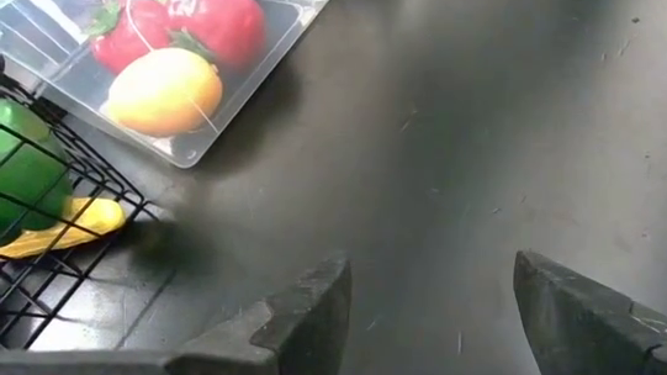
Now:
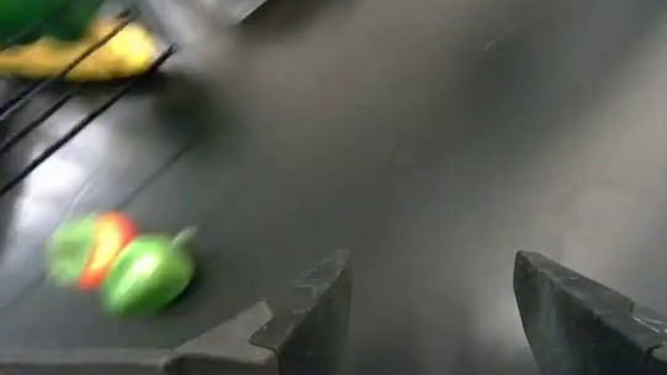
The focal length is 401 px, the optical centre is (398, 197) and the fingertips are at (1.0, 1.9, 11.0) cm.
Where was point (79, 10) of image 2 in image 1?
[54, 196]
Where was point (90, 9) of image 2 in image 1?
[64, 193]
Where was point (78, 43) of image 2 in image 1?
[56, 225]
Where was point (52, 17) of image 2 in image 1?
[31, 209]
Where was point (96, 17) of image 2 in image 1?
[71, 198]
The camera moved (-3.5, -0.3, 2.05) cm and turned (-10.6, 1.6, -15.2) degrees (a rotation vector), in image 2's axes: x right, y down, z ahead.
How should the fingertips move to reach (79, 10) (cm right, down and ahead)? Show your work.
In image 1: (54, 196)
Lens distortion: small
Corrected for the turn = (54, 196) rotated by (10.6, -1.6, 15.2) degrees = (43, 22)
Shift in x = 43 - 79 = -36 px
Pixels from centre = 43 - 398 = -355 px
Depth = (focal length * move right - pixels from centre * move ahead) / shift = (401 * (-3.5) - (-355) * 2.05) / (-36) = (-1403.5 - (-727.75)) / (-36) = -675.75 / (-36) = 18.8 cm
Right of the camera ~ -15.2 cm
Down from the camera ~ -8.8 cm
Offset = (right, down, depth) - fingertips = (-15.2, -8.8, 18.8) - (1.0, 1.9, 11.0) = (-16.2, -10.7, 7.8) cm
Between the fingers? no
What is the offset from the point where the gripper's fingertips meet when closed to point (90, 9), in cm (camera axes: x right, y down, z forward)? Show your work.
In image 1: (64, 193)
Lens distortion: small
Corrected for the turn = (64, 193) rotated by (10.6, -1.6, 15.2) degrees = (54, 22)
Shift in x = 54 - 90 = -36 px
Pixels from centre = 54 - 398 = -344 px
Depth = (focal length * move right - pixels from centre * move ahead) / shift = (401 * (-3.5) - (-344) * 2.05) / (-36) = (-1403.5 - (-705.2)) / (-36) = -698.3 / (-36) = 19.4 cm
Right of the camera ~ -15.1 cm
Down from the camera ~ -9.2 cm
Offset = (right, down, depth) - fingertips = (-15.1, -9.2, 19.4) - (1.0, 1.9, 11.0) = (-16.1, -11.1, 8.4) cm
Between the fingers? no
